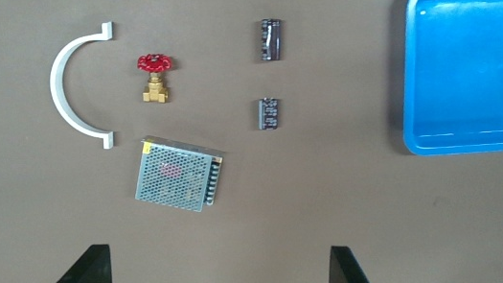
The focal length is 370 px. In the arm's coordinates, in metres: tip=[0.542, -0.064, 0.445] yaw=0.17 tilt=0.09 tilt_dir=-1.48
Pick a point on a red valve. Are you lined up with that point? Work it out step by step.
Red valve: pixel (151, 63)
Going straight down, the gripper lands at: (239, 115)
Offset right in the image ≈ -0.129 m
Offset up in the image ≈ 0.088 m
Image right, in the arm's axes = (cos(yaw), sin(yaw)) = (cos(0.17), sin(0.17)) = (0.986, 0.169)
Image up, in the arm's axes = (-sin(yaw), cos(yaw)) = (-0.169, 0.986)
Move = offset right × image right + offset up × image up = -0.129 × (0.986, 0.169) + 0.088 × (-0.169, 0.986) = (-0.142, 0.065) m
New position = tip + move = (0.542, -0.064) + (-0.142, 0.065) = (0.400, 0.001) m
Distance to move = √((-0.142)² + 0.065²) = 0.156 m
Lined up (within 0.02 m)? 0.156 ≥ 0.02, so no
